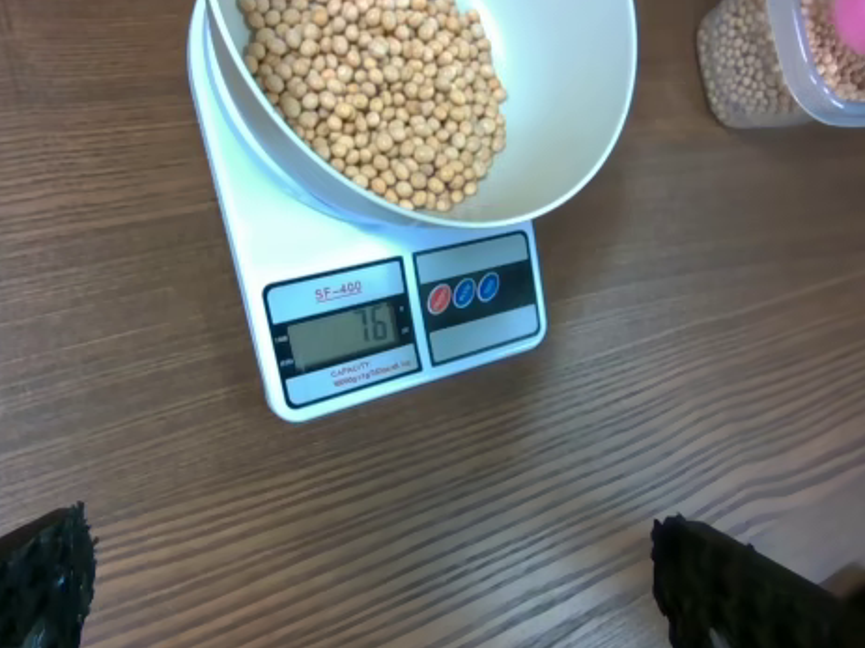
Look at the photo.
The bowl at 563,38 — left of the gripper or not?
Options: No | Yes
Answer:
No
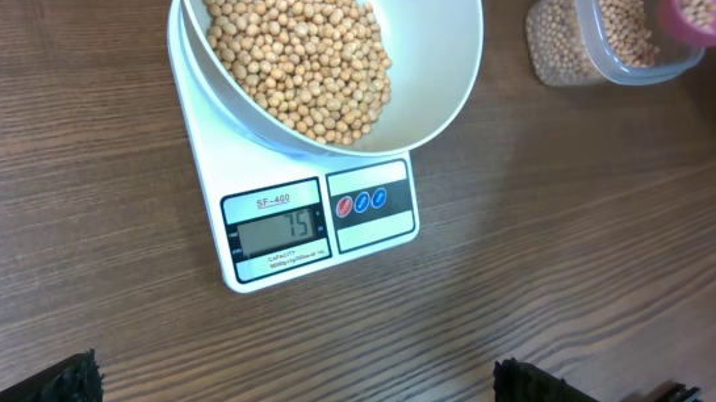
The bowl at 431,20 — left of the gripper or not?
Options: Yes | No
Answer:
No
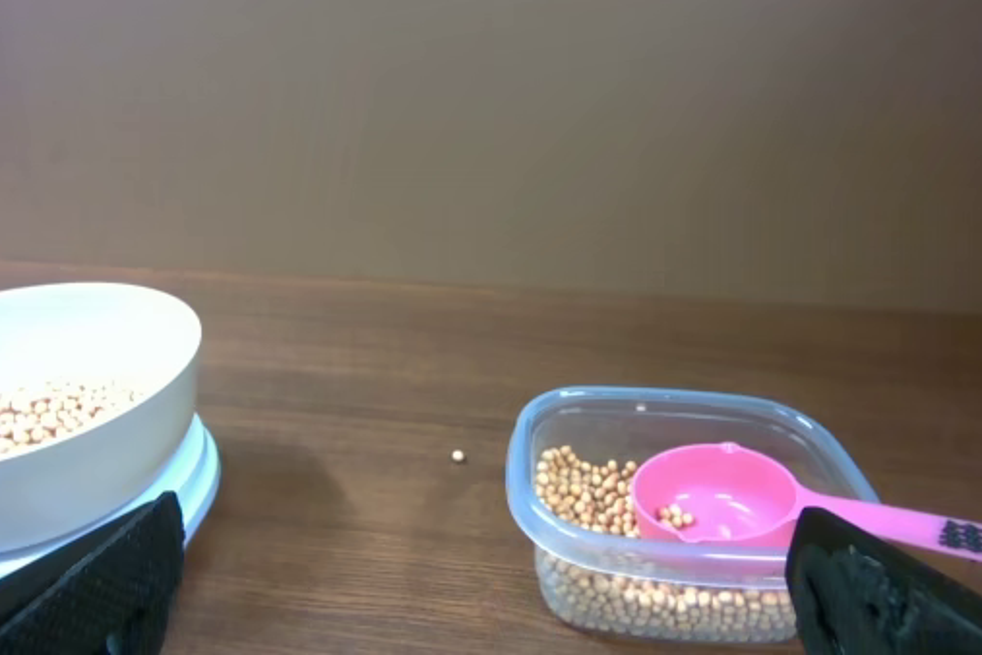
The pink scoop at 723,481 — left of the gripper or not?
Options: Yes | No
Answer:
No
